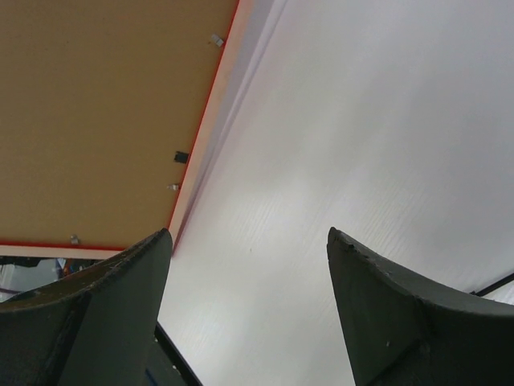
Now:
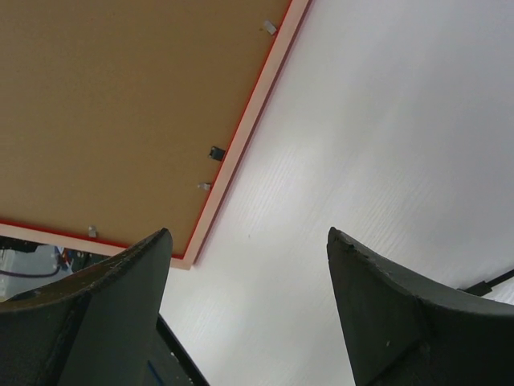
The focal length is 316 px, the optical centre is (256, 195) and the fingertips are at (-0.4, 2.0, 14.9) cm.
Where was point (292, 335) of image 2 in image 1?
[293, 346]
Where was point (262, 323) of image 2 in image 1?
[263, 334]
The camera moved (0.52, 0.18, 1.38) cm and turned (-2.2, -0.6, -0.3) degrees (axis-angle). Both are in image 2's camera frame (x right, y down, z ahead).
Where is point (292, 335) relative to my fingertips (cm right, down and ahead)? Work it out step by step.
Same point in image 1: (293, 346)
Lens distortion: small
With the camera's turn undone = (293, 346) rotated by (2.2, 0.6, 0.3) degrees = (295, 332)
Disparity in x = 295 - 292 = 3 px, too small to triangulate
Depth by eye: about 34.4 cm
Right of the camera: about 3.9 cm
Down from the camera: about 15.4 cm
Offset = (right, down, depth) - fingertips = (3.9, 15.4, 34.4) - (-0.4, 2.0, 14.9) = (4.3, 13.4, 19.5) cm
Would the fingertips close on that exact spot? no
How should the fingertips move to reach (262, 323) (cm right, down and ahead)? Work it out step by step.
Same point in image 1: (263, 334)
Lens distortion: small
With the camera's turn undone = (263, 334) rotated by (2.2, 0.6, 0.3) degrees = (265, 320)
Disparity in x = 265 - 262 = 3 px, too small to triangulate
Depth by eye: about 36.8 cm
Right of the camera = (x - centre x) * depth / focal length = (262 - 256) * 36.8 / 316 = 0.7 cm
Down from the camera = (y - centre y) * depth / focal length = (323 - 195) * 36.8 / 316 = 14.9 cm
Offset = (right, down, depth) - fingertips = (0.7, 14.9, 36.8) - (-0.4, 2.0, 14.9) = (1.1, 12.9, 21.9) cm
Would the fingertips close on that exact spot? no
